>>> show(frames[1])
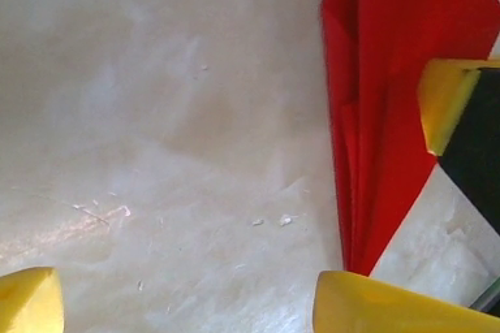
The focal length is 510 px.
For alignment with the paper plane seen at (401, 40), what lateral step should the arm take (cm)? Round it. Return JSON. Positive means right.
{"right_cm": 8}

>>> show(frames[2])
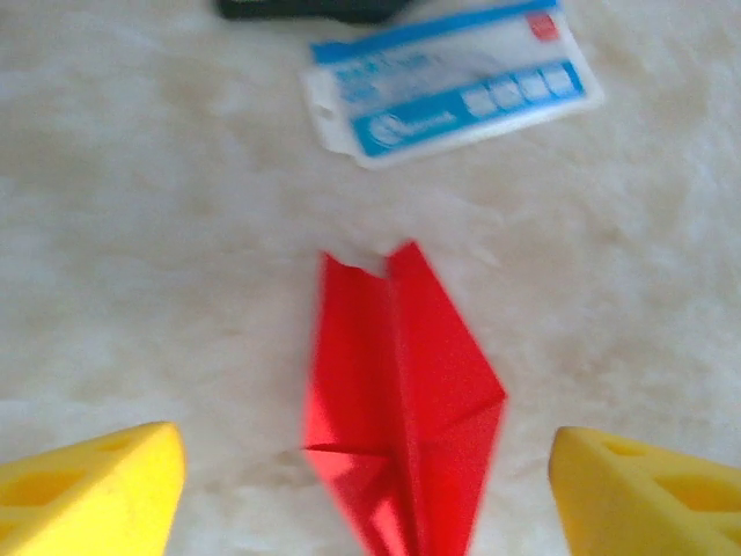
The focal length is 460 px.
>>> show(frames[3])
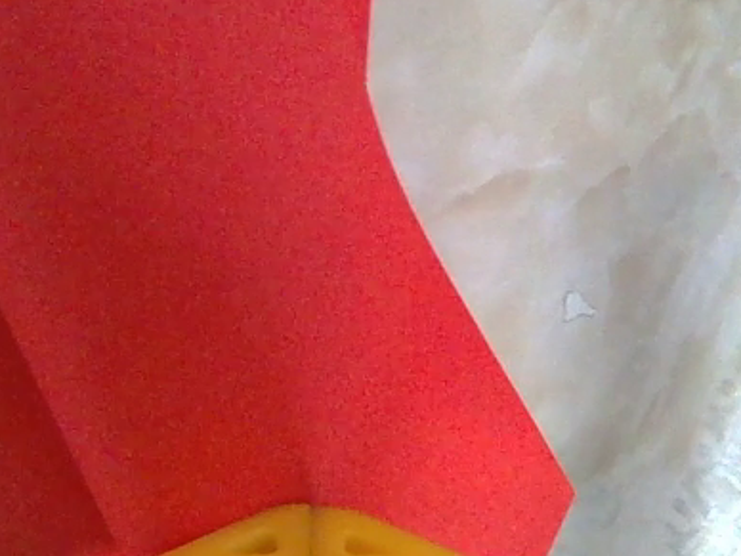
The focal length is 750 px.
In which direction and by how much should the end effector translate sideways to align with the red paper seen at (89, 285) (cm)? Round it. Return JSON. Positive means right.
{"right_cm": -2}

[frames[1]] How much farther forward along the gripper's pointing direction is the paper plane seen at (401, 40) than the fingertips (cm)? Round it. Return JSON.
{"estimate_cm": 12}

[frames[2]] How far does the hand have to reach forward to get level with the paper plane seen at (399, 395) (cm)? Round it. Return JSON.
{"estimate_cm": 10}

